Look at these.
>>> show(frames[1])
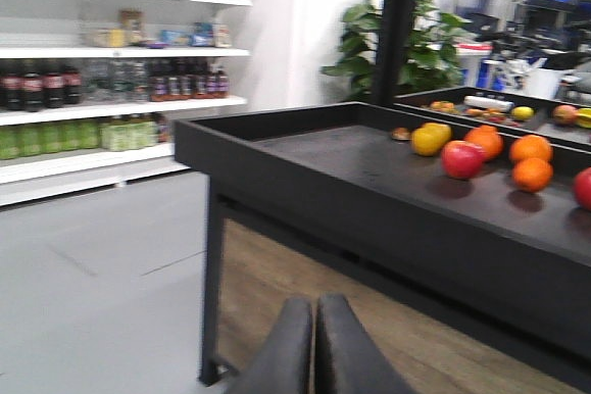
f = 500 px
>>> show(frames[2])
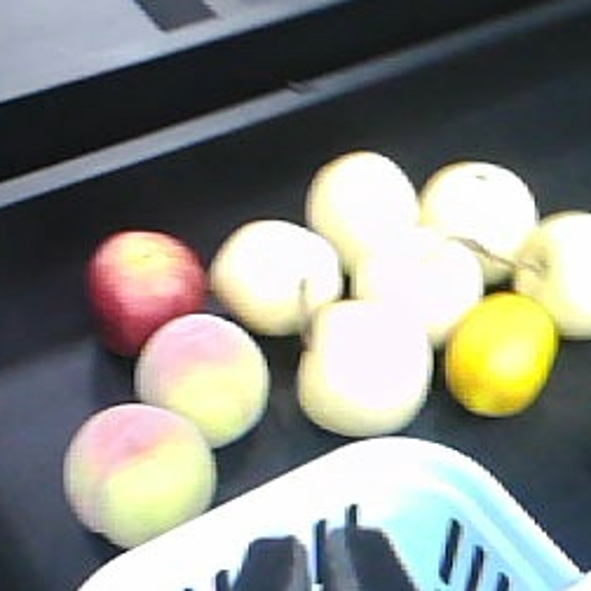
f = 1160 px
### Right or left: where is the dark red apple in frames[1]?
Right

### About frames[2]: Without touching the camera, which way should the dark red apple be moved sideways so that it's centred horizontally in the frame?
Right

